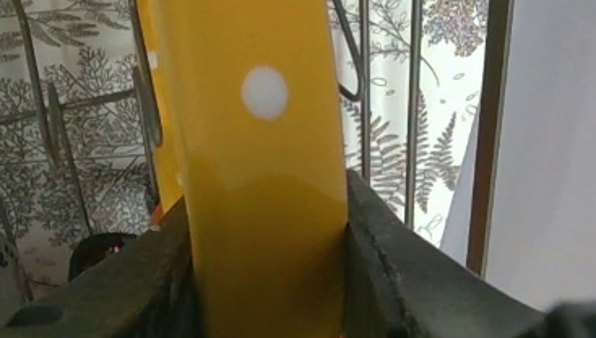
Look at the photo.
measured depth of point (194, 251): 3.9in
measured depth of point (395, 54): 12.9in
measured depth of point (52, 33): 10.5in
